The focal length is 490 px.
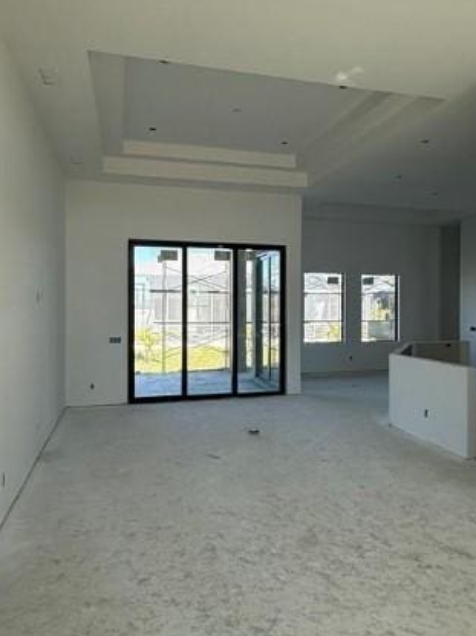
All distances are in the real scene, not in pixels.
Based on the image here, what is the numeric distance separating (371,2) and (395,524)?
3277 mm

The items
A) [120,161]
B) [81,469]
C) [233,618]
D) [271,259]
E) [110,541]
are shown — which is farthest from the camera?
[271,259]

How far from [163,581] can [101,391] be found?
485 centimetres

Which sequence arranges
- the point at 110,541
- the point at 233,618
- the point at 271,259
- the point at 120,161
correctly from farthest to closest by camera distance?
the point at 271,259
the point at 120,161
the point at 110,541
the point at 233,618

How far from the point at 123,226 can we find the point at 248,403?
3166 millimetres

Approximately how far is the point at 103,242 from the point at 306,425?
383 centimetres

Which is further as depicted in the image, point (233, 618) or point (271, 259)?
point (271, 259)

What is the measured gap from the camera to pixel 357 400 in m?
7.55

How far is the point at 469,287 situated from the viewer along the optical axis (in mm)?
10370

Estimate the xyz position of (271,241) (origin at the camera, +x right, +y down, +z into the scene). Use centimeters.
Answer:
(55, -122, 779)

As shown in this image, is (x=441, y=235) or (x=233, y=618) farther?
(x=441, y=235)

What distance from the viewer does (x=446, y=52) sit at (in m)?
3.42

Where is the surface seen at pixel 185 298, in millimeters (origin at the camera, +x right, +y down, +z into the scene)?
(-767, -307, 7472)

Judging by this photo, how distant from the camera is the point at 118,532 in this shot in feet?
10.6

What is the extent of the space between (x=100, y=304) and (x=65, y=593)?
5.03 metres

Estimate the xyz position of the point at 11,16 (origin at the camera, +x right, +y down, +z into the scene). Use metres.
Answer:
(-1.37, -1.84, 3.03)

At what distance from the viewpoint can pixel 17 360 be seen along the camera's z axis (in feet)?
12.3

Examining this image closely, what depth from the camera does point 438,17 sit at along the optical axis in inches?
116

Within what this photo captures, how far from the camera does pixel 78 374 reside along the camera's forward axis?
7157 millimetres

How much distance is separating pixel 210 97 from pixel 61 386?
4169 mm

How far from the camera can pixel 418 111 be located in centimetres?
469

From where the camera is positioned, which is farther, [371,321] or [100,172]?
[371,321]

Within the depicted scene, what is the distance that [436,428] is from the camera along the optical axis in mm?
5185
